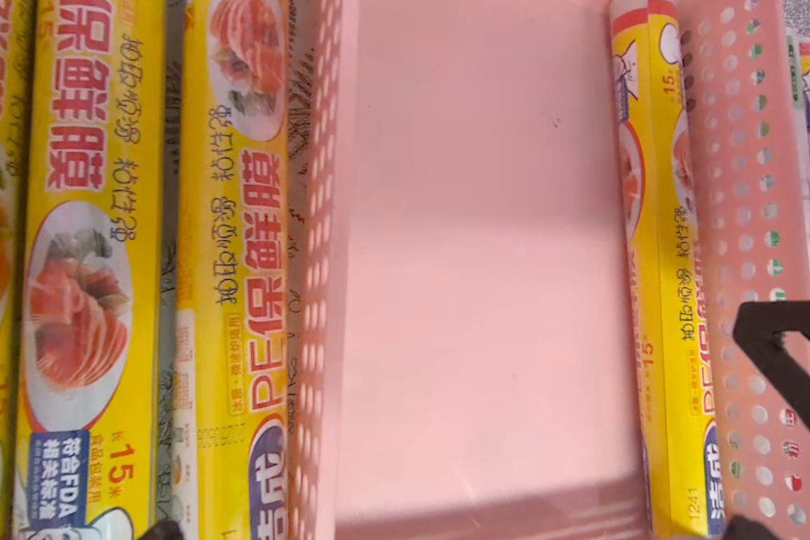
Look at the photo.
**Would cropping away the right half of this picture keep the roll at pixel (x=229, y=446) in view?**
Yes

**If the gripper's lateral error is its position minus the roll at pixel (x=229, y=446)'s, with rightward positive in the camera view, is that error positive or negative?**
Positive

